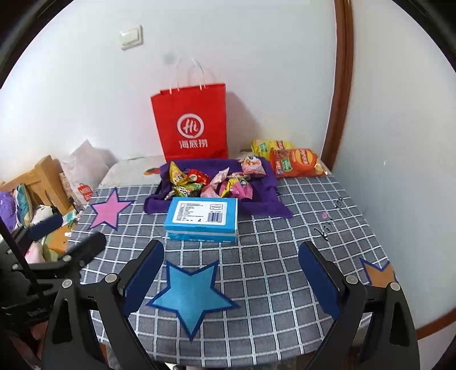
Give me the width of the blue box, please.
It measures about 9.5cm.
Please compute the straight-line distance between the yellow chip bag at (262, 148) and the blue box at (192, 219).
Just about 37.4cm.
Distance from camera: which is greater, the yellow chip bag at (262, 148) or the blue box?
The yellow chip bag lies farther out.
